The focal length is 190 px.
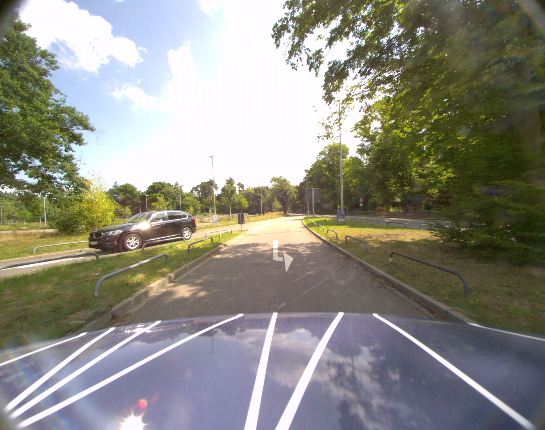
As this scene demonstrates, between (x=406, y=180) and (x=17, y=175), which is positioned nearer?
(x=17, y=175)

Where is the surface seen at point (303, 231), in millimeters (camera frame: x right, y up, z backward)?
(2307, -1222, -14438)

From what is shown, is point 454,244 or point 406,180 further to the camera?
point 406,180

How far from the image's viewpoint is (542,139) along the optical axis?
4.89 meters

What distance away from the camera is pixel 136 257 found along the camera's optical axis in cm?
665

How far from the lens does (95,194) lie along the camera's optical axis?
15.3 meters

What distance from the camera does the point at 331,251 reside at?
24.3ft

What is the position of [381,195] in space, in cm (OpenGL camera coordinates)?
(2092, 367, -3703)

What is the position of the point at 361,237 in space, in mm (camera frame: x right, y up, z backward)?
(4461, -1099, -9615)

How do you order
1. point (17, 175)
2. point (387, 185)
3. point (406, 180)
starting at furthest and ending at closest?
point (387, 185)
point (406, 180)
point (17, 175)

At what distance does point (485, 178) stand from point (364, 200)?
47.2 meters

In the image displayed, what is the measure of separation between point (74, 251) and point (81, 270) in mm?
5956

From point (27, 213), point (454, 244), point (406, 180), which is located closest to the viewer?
point (454, 244)

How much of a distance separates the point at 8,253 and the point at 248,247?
11.3 meters

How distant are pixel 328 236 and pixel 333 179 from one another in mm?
49384

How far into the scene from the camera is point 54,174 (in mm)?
15318

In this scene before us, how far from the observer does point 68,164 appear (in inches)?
677

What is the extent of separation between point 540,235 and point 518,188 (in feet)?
4.09

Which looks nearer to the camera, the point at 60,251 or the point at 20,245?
the point at 60,251

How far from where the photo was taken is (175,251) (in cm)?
715

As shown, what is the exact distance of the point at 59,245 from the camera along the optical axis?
1032cm

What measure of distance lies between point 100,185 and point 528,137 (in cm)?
2220

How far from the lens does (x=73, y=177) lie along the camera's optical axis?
650 inches
